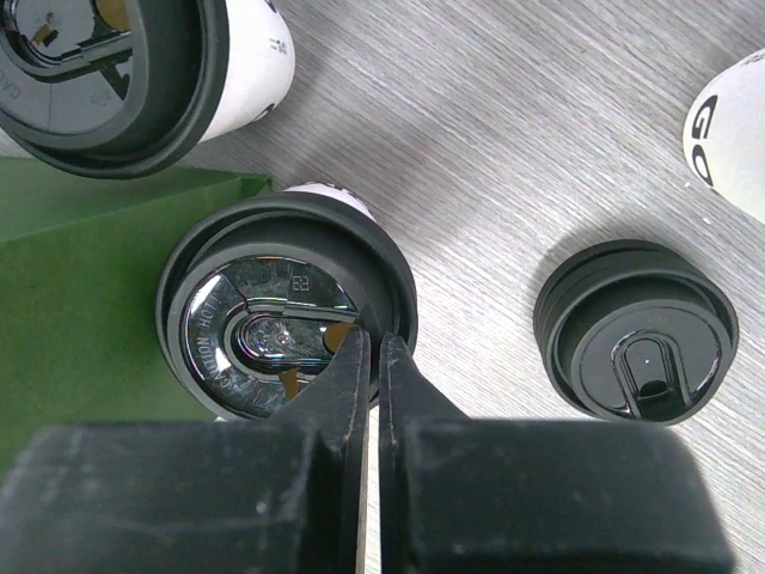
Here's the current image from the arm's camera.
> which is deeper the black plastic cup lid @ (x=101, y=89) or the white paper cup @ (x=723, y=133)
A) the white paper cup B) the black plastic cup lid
A) the white paper cup
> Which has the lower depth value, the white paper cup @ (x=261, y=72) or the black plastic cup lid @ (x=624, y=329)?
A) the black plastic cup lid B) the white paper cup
B) the white paper cup
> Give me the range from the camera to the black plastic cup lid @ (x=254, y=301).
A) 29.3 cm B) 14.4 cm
B) 14.4 cm
